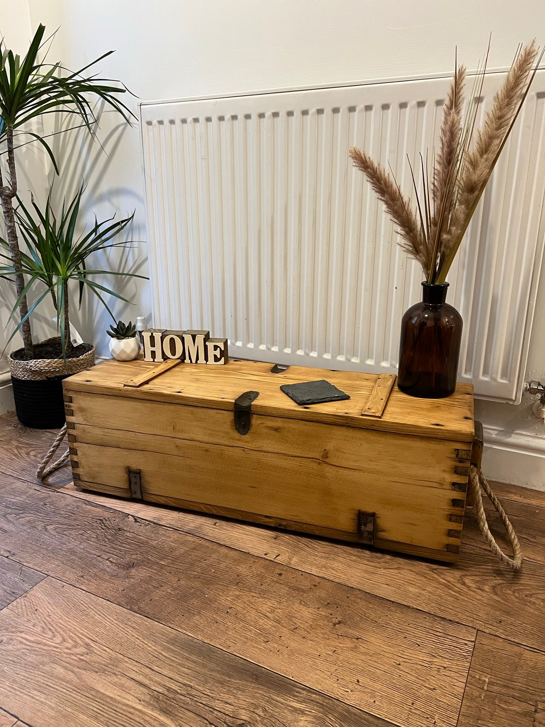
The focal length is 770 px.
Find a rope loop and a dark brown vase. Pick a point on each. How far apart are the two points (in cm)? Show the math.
Rope loop: pixel (483, 524), depth ≈ 129.2 cm
Dark brown vase: pixel (429, 345), depth ≈ 129.7 cm
Offset across the image ≈ 31.5 cm
Depth offset = 129.7 - 129.2 = 0.5 cm
Distance = √(offset across the image² + depth offset²) = √(31.5² + 0.5²) = 31.5 cm
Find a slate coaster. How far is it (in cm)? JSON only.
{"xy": [314, 392], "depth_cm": 134.4}
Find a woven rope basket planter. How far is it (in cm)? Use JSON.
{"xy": [44, 385], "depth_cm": 175.9}
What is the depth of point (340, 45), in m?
1.46
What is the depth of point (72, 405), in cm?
146.3
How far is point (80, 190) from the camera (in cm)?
182.0
